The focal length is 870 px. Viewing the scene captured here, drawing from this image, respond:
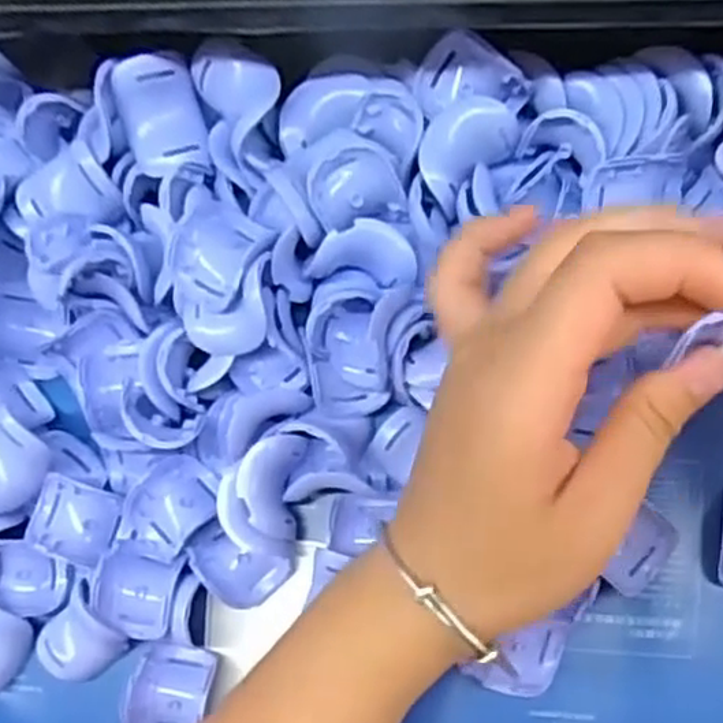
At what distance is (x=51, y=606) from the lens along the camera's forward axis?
0.351 m

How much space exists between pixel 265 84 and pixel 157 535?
0.170 meters

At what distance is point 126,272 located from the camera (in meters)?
0.346

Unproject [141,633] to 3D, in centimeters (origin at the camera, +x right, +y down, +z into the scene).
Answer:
(-8.4, 10.4, 32.6)

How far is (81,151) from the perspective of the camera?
1.152 ft

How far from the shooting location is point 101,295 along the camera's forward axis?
0.350 meters

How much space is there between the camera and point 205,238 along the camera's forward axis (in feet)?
1.082

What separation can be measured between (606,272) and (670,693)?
182 mm

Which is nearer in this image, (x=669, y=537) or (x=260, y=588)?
(x=669, y=537)

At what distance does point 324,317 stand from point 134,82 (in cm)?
10.4

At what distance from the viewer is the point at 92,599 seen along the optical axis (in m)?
0.321

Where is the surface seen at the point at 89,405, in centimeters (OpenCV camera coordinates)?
(-10.3, 1.9, 34.4)

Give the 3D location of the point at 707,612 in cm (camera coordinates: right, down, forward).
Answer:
(12.6, 9.1, 29.6)

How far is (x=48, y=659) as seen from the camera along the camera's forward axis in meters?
0.333

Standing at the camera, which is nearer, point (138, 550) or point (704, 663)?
point (704, 663)

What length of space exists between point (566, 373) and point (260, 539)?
0.493 feet

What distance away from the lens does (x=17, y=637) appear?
1.117ft

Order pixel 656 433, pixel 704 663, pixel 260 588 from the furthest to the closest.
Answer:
pixel 260 588
pixel 704 663
pixel 656 433

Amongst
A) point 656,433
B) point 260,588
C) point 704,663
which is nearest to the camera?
point 656,433

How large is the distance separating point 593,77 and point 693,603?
7.44 inches

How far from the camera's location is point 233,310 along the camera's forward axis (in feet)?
1.051

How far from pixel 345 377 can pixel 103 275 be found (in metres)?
0.098
